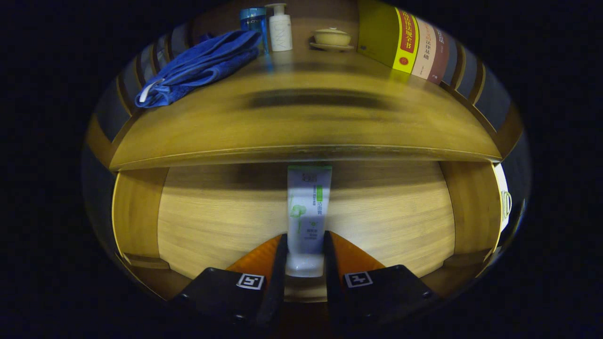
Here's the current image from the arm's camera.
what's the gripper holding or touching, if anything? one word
tube

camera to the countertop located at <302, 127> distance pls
Roughly 73 millimetres.

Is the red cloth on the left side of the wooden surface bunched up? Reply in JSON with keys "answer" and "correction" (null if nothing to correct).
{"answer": "yes", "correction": "the cloth is blue, not red"}

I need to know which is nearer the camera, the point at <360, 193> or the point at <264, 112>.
The point at <264, 112>.

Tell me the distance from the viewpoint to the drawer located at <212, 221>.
Roughly 160 millimetres.

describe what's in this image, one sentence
A fisheye view of a gripper at a white tube with green markings in a wooden drawer or compartment, with a blue cloth, bottles, a small lidded dish and a yellow box on the wooden surface above.

